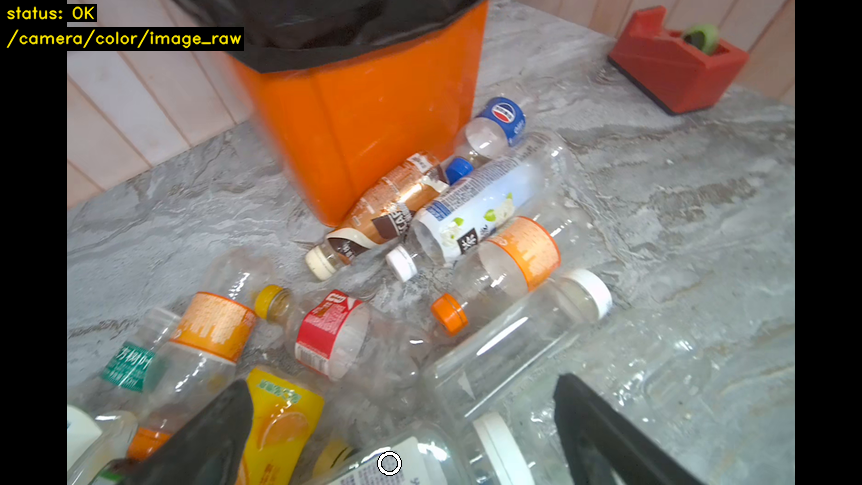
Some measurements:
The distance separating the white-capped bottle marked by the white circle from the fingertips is 4.5 inches.
